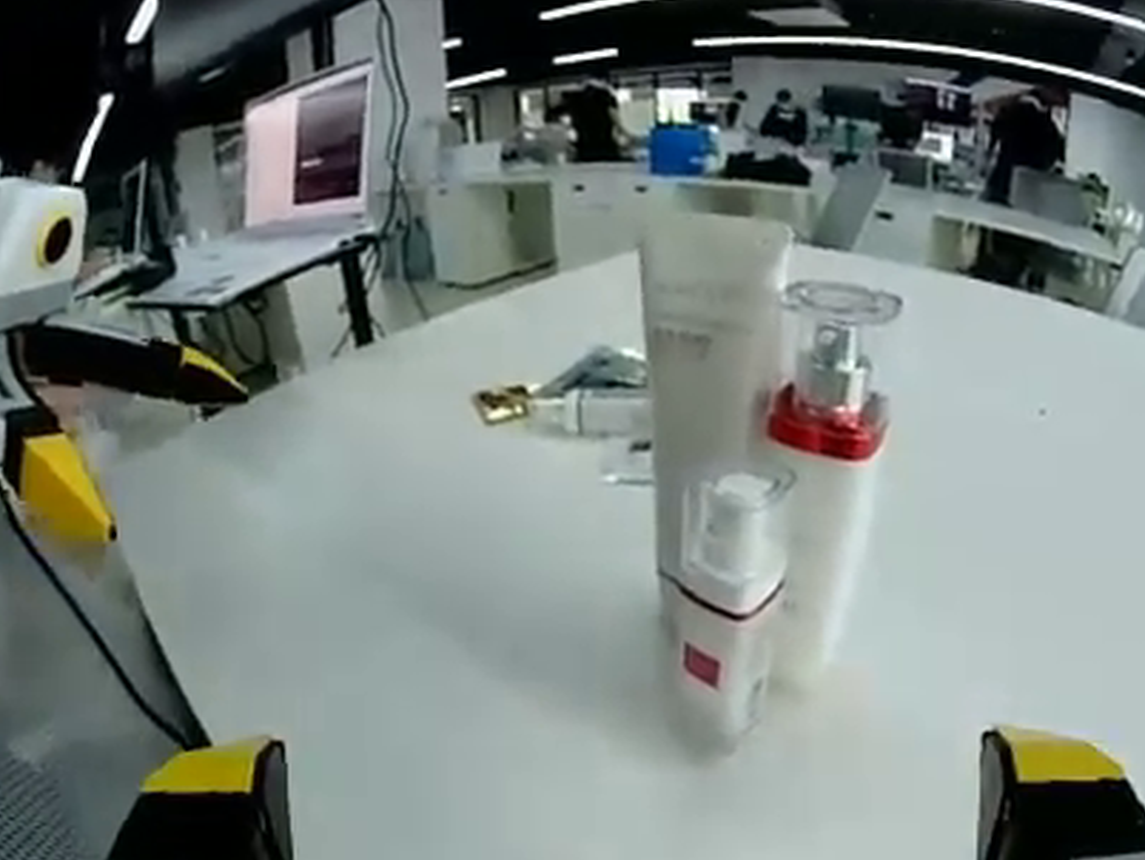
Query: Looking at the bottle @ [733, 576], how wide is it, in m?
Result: 0.032 metres
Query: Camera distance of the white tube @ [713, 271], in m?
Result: 0.193 metres
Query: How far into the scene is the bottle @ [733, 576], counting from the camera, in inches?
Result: 7.0 inches
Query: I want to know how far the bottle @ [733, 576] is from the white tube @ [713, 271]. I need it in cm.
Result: 10.0 centimetres
